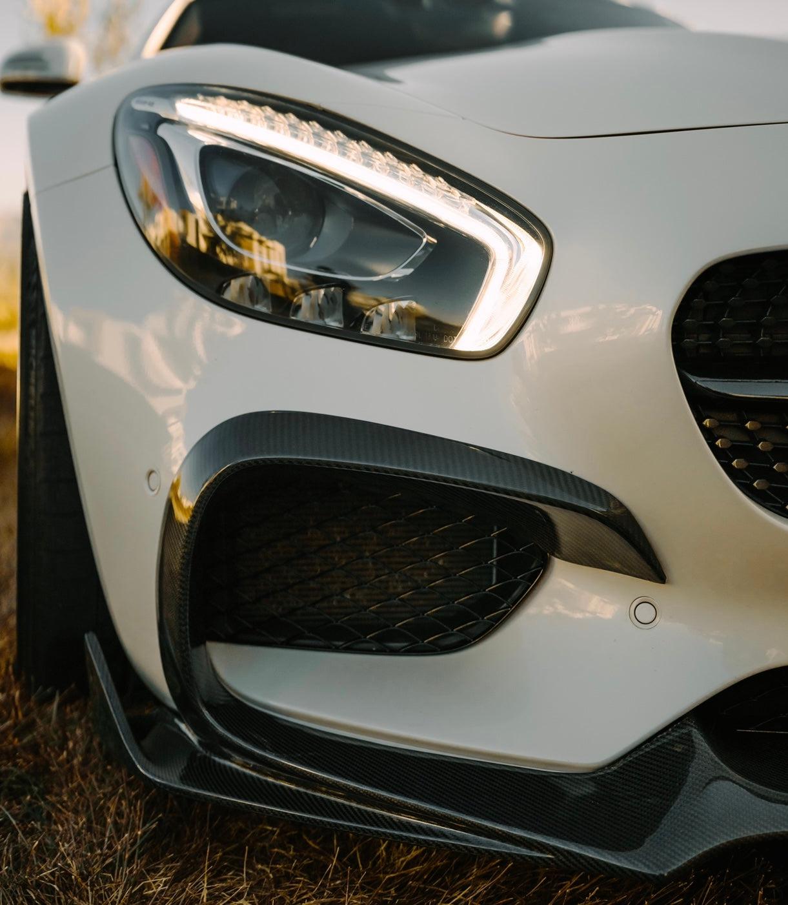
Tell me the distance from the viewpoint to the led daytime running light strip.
about 4.5 feet
